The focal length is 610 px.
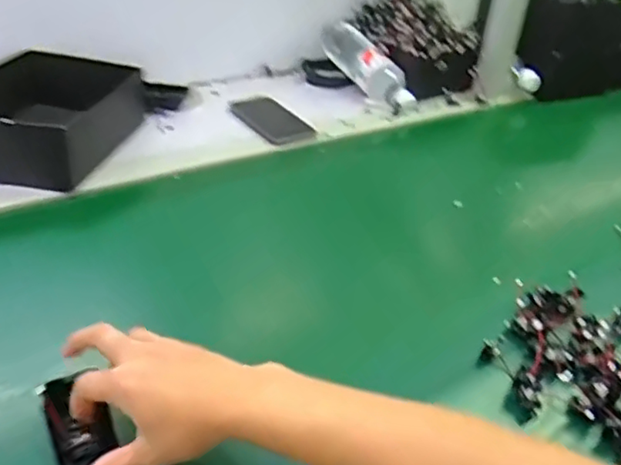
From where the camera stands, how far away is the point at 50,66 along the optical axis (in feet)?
2.849

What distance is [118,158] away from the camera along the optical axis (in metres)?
0.859

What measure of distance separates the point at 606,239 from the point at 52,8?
1.108 meters

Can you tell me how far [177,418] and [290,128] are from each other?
0.619 meters

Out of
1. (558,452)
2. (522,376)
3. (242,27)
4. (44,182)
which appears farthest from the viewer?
(242,27)

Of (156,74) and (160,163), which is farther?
(156,74)

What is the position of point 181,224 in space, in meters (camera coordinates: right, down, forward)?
(-0.181, -0.011, 0.857)

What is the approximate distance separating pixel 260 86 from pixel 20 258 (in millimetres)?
527

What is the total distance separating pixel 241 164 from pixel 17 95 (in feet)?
1.089

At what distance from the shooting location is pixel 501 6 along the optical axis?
1014 mm

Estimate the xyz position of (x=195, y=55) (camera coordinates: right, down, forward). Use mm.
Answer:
(-239, -367, 1271)

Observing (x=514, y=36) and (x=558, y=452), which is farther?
(x=514, y=36)

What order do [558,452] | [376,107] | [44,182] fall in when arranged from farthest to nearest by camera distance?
[376,107]
[44,182]
[558,452]

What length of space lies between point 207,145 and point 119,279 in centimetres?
23.0

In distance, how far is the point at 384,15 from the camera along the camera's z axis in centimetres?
108.3

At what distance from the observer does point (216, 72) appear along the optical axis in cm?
129.2

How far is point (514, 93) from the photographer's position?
112.7cm

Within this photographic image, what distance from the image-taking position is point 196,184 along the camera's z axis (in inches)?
33.00

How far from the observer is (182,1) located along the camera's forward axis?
1219 millimetres

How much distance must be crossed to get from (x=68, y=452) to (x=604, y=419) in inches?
16.78

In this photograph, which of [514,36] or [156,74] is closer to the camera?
[514,36]

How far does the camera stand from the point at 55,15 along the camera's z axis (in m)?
1.240

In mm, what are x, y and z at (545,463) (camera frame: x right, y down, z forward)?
(121, 119, 313)
